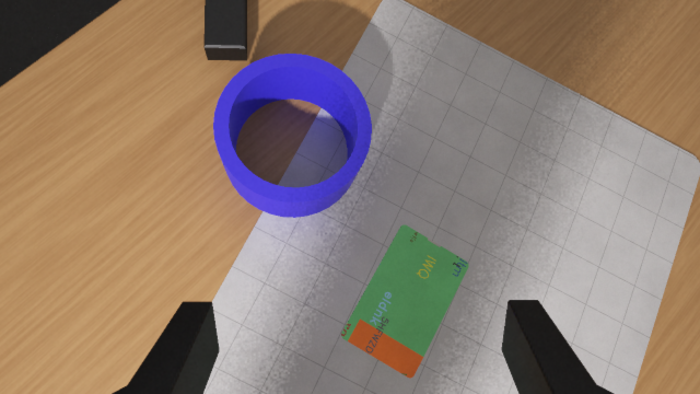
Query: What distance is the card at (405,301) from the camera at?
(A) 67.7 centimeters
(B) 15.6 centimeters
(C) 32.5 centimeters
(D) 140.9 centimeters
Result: C
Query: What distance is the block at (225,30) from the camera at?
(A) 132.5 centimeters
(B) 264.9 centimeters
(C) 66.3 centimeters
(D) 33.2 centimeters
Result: D
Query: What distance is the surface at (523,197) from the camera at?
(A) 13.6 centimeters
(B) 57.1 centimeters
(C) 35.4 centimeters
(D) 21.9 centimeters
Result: C
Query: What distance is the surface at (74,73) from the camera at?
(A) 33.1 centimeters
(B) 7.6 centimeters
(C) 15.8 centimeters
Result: A
